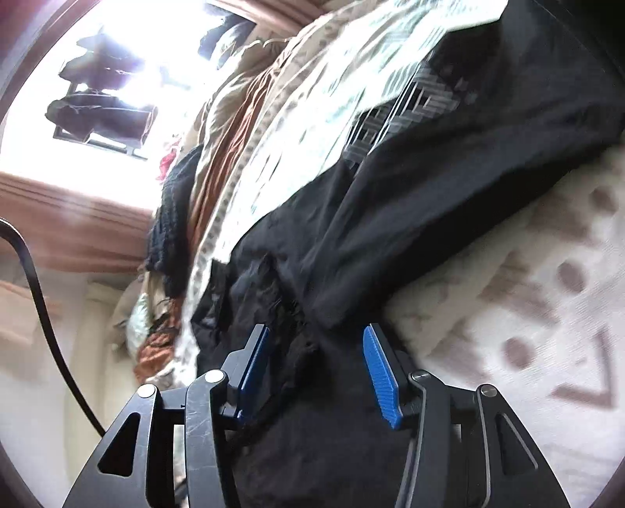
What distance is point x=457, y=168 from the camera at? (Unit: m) Estimated at 0.109 m.
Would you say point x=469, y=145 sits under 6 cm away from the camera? no
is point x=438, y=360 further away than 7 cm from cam yes
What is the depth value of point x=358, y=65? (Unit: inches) Close to 9.4 in.
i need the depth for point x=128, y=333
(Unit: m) Point x=128, y=333 sits about 0.945 m away.
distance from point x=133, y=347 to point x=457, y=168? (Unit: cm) Approximately 132.0 cm.
